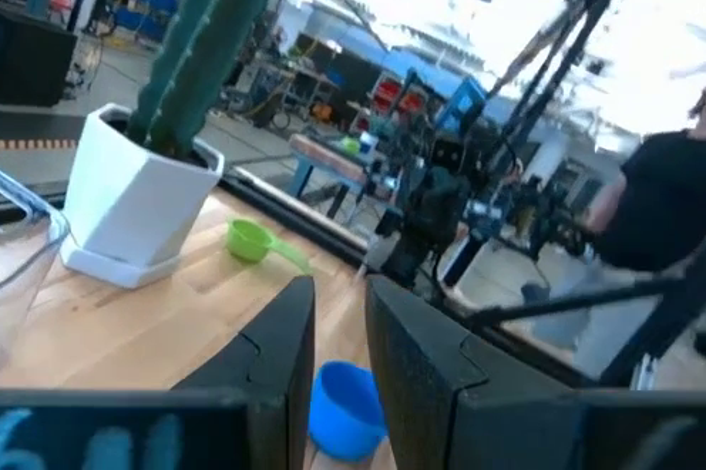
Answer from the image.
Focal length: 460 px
Q1. Tell me the sideways offset of the blue cup located at 348,429 relative to the end effector.
A1. 25 millimeters to the right

Q2. Tell me whether the hand should shift up or down, as the wrist camera sees it, to point at the blue cup located at 348,429.
A2. down

Q3. In the approach direction, what's the distance between the fingertips and the blue cup located at 348,429?
A3. approximately 180 millimeters

